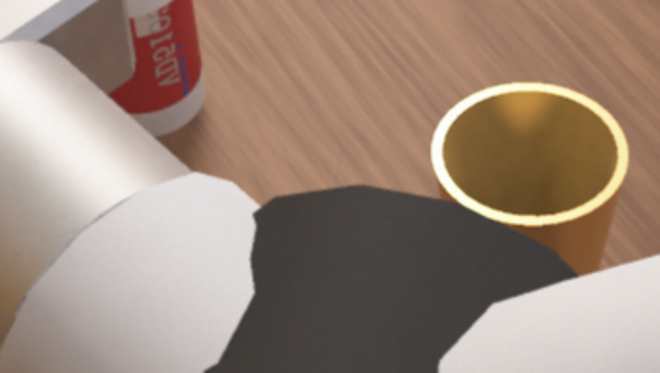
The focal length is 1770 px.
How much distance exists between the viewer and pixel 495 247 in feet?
1.128

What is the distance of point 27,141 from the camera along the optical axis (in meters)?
0.368

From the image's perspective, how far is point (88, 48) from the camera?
0.419 m

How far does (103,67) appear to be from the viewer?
1.405ft

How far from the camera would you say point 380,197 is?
1.142 ft

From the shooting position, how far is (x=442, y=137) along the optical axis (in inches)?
24.69

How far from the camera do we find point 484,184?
2.185 feet

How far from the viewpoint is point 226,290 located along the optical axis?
1.124 feet
